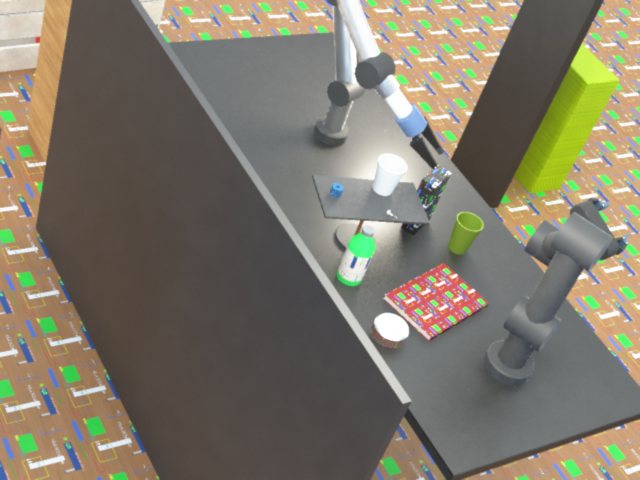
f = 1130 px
- Next: the point at [459, 154] or the book at [436, 301], which is closer to the camera?
= book at [436, 301]
- Based on this photo, what's the distance between the cup at [464, 232] and the book at [436, 301]? I need it in centimeters.
= 23
- Looking at this photo, what's the depth of the cup at [464, 232]? I need it in centimeters.
= 291
